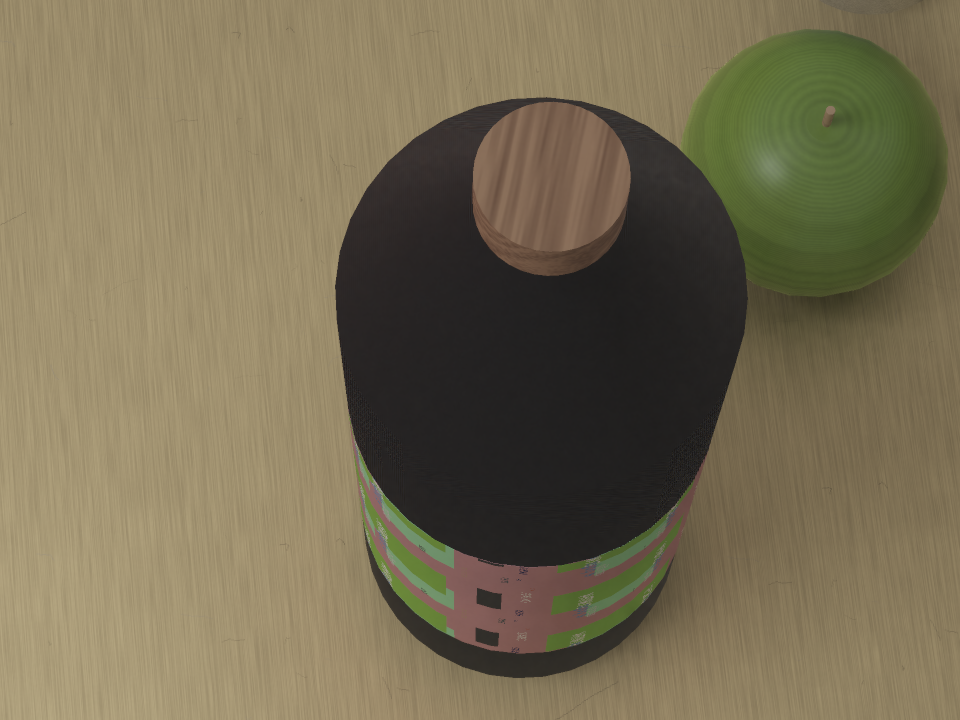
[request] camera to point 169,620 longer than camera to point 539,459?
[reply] yes
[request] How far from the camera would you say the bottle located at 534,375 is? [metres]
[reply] 0.659 metres
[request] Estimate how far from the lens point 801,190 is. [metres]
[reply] 0.880 metres
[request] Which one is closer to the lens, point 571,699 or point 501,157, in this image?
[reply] point 501,157
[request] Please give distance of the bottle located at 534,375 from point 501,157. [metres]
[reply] 0.056 metres
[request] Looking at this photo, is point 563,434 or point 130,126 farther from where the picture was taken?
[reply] point 130,126
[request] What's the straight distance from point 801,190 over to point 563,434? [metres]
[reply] 0.227 metres
